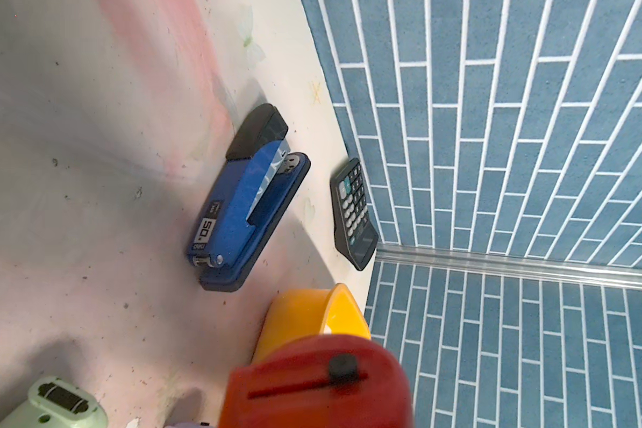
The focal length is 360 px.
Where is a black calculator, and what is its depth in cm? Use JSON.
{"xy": [356, 233], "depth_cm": 56.4}
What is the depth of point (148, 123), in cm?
21.7
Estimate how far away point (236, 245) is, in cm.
26.4
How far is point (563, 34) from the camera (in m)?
0.383
